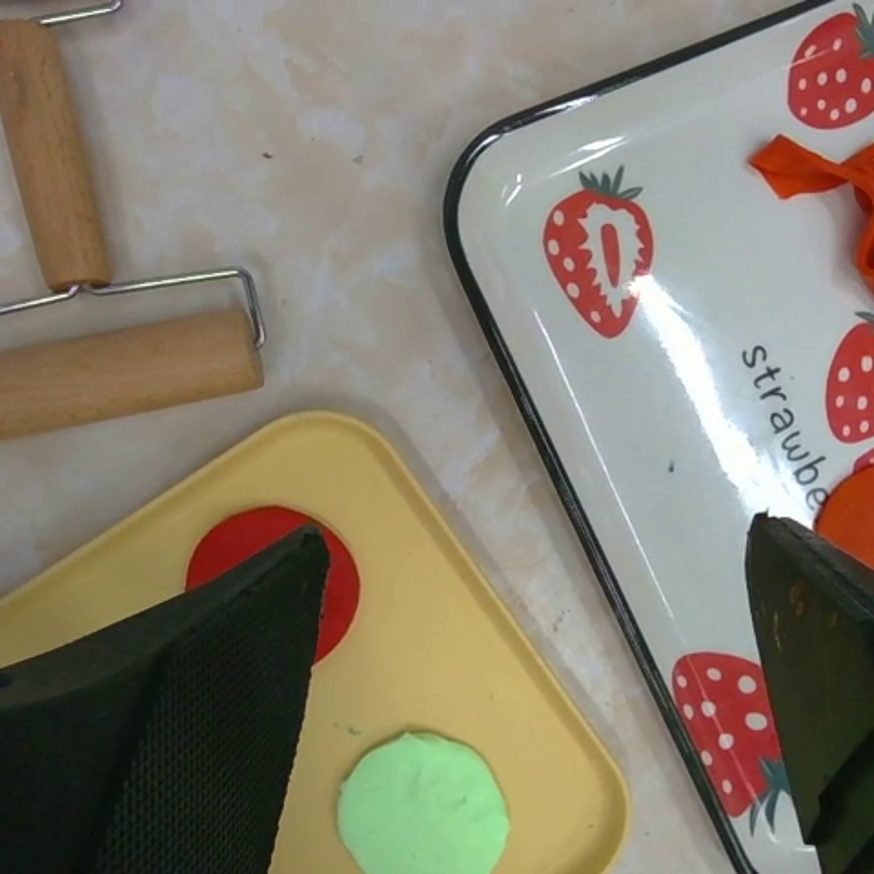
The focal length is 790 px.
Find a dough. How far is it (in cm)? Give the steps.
Position in the image: (419, 805)
Edge pixels: (339, 803), (505, 803)
Size in pixels = 505 − 339 = 166 px
Physical size ≈ 6.4 cm
Distance = focal length × physical size ÷ size in pixels = 790 × 6.4 ÷ 166 = 30.5 cm
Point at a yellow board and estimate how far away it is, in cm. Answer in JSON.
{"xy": [436, 669], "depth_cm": 31.0}
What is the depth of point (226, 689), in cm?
9.6
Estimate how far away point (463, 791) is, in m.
0.308
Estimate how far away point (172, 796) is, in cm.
8.2
